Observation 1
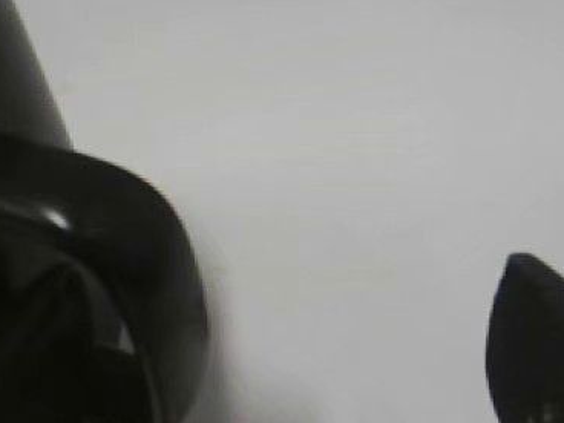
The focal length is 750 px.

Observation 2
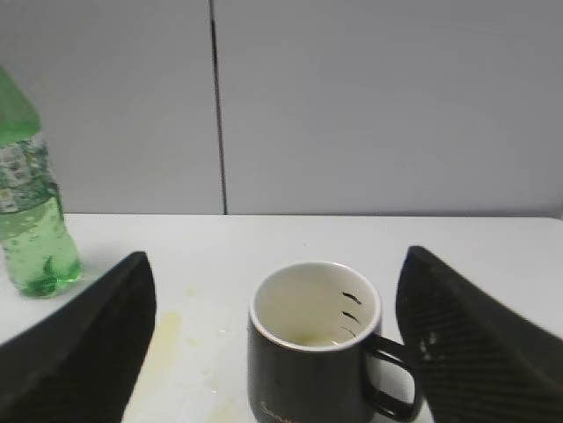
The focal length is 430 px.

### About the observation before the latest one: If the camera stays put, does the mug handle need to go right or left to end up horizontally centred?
right

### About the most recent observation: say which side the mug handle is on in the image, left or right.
right

